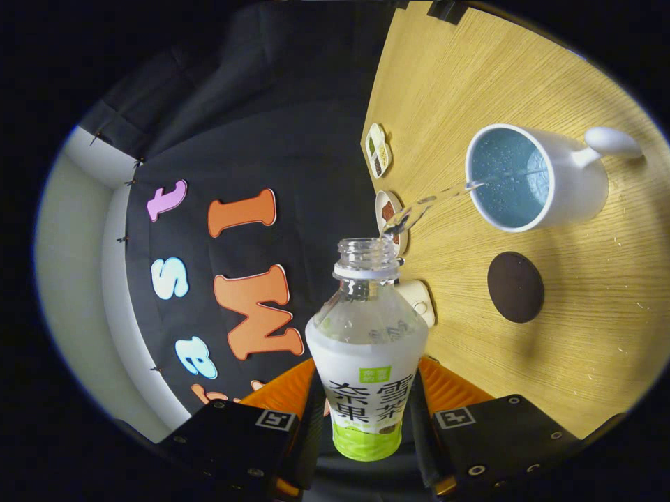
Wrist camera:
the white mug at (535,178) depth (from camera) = 133mm.
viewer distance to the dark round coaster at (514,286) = 213mm.
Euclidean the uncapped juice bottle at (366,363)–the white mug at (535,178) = 212mm.
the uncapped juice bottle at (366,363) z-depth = 86mm.
